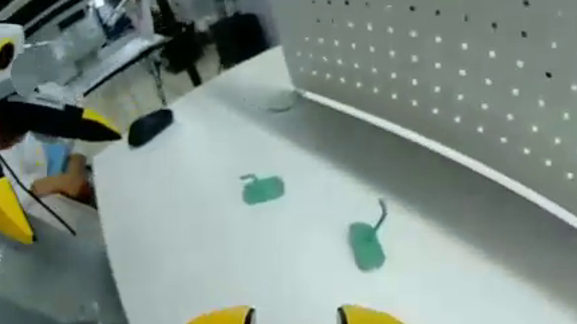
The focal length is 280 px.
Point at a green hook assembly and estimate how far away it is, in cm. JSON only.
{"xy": [366, 243], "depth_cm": 22.4}
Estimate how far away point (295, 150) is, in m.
0.34
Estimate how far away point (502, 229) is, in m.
0.20
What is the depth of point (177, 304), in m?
0.22
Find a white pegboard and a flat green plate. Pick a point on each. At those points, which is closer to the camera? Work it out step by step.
White pegboard: at (505, 32), depth ≈ 15.4 cm
Flat green plate: at (263, 190), depth ≈ 29.1 cm
Compare the depths: 15.4 < 29.1
Closer: white pegboard
